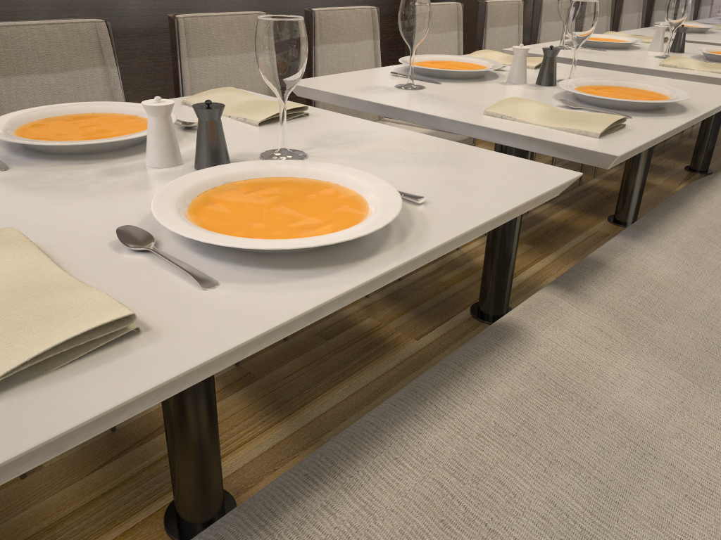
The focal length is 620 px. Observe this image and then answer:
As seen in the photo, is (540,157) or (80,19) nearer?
(80,19)

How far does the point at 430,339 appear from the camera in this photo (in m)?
1.95

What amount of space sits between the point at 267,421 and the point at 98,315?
1.10m

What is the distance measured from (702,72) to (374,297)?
1.36 metres

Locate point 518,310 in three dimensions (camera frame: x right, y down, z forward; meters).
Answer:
(0.28, 0.12, 1.11)

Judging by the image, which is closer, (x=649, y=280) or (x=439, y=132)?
(x=649, y=280)

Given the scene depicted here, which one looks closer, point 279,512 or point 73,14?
point 279,512

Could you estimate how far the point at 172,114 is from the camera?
120 cm

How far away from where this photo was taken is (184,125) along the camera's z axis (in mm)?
1220

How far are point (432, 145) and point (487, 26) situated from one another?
2.13 m

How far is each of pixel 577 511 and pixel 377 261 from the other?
1.33ft

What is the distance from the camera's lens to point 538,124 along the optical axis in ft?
4.43

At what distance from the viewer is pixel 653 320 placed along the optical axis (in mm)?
1161

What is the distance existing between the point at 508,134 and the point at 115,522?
115 cm

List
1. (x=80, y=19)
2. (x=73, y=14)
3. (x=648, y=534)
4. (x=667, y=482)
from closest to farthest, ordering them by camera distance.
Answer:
(x=648, y=534), (x=667, y=482), (x=80, y=19), (x=73, y=14)

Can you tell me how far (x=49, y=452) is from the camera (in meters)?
0.47

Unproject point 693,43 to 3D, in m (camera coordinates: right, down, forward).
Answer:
(1.56, -0.93, 2.91)

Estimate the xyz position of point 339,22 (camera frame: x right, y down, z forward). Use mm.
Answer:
(-78, -828, 2333)

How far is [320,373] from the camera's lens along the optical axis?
1775 mm

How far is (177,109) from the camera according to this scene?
1.38 m

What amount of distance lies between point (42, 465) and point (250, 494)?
1.61 feet

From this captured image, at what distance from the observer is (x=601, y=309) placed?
1.15m

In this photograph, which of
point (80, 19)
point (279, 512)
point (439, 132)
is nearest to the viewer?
point (279, 512)
